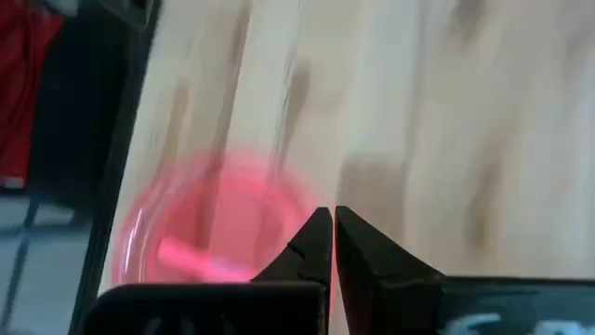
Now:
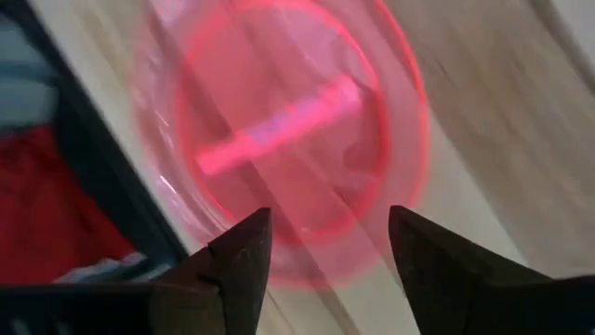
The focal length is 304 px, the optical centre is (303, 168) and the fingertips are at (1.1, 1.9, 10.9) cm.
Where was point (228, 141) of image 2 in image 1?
[195, 248]
